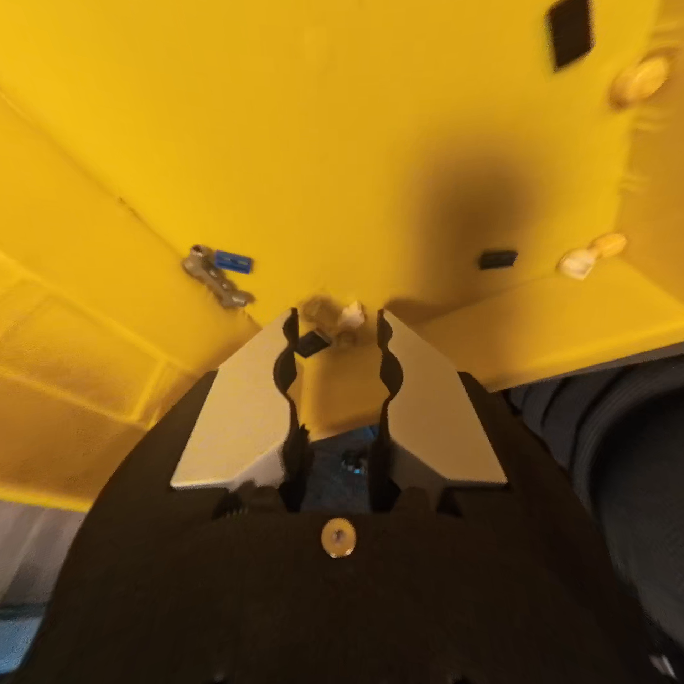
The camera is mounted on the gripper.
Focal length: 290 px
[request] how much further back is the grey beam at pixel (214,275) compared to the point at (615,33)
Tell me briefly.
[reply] Just about 0.050 m.
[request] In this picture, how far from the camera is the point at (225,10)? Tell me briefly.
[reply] That's 0.081 m.
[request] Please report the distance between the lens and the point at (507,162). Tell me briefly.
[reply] 0.113 m.
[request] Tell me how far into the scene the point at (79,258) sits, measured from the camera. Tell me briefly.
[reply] Roughly 0.097 m.
